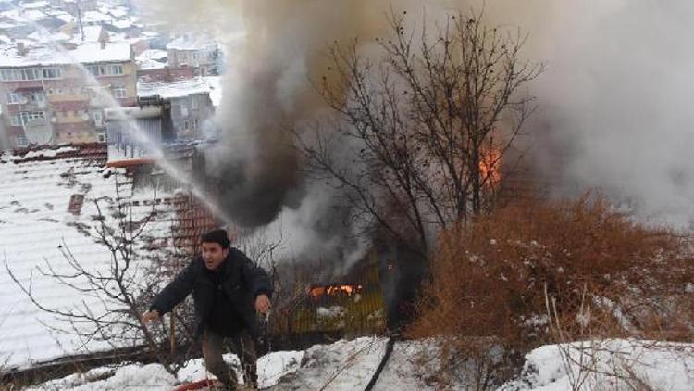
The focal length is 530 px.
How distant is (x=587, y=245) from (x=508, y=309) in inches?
52.7

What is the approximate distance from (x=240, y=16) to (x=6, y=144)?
27.1m

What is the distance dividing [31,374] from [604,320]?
6.80 m

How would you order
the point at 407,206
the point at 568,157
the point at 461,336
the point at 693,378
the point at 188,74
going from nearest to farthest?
the point at 693,378
the point at 461,336
the point at 407,206
the point at 568,157
the point at 188,74

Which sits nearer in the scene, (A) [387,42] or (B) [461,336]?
(B) [461,336]

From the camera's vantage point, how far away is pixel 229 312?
3.79 m

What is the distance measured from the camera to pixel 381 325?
32.7 feet

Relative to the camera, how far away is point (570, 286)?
5.32 m

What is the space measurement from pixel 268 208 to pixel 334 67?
3865 millimetres

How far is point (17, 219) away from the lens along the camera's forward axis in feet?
32.0

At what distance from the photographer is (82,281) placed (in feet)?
27.8

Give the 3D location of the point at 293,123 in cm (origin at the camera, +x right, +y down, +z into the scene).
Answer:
(-137, -185, 1366)

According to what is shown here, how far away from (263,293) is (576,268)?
3.58 meters

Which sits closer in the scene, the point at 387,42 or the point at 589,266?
the point at 589,266

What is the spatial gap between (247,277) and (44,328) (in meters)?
5.48

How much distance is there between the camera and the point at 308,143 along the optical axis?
13.5 m

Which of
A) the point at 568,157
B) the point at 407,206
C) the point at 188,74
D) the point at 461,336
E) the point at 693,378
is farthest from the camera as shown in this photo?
the point at 188,74

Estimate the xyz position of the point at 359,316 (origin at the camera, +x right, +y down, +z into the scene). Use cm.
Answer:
(25, 243, 1069)

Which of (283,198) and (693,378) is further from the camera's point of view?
(283,198)

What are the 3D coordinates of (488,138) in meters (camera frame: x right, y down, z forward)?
(3.22, -1.30, 12.12)

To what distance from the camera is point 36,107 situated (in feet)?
118

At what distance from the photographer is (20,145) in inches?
1405

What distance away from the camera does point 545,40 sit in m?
12.8
